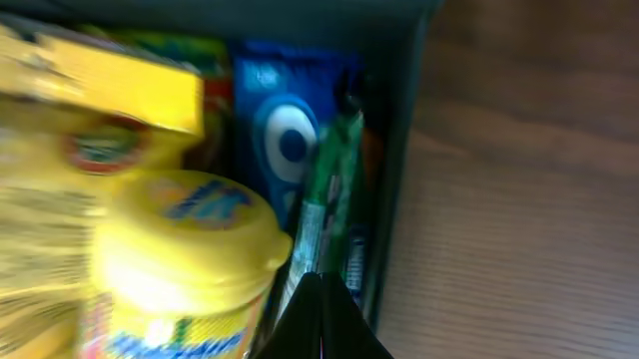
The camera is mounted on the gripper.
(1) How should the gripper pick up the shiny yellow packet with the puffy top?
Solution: Pinch it gently by a loose fold or edge so the soft wrapper doesn't burst or slip.
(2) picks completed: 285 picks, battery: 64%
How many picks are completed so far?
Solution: 285 picks
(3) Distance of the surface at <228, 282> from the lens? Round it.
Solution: 9 cm.
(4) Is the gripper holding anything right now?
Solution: Nothing that I can see
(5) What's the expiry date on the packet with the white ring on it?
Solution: Can't tell, no expiry date is readable in this photo.
